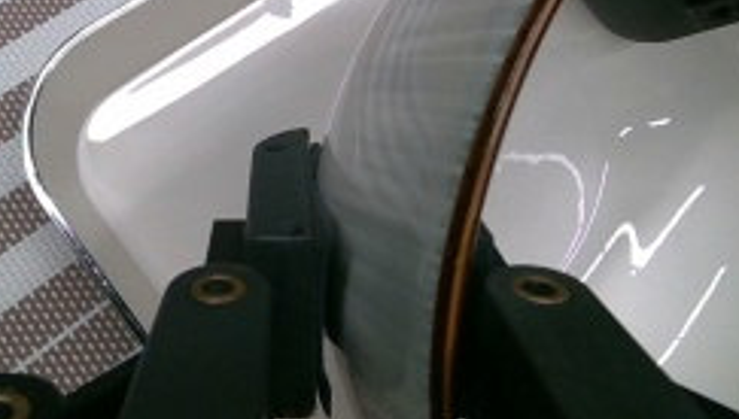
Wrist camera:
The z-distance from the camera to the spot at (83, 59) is 142 millimeters.
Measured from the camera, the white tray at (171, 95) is 159 millimeters away.
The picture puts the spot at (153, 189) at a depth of 152 millimeters.
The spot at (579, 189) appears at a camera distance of 167 millimeters.
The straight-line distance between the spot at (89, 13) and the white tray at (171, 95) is 33 millimeters.
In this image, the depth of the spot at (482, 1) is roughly 70 millimeters.
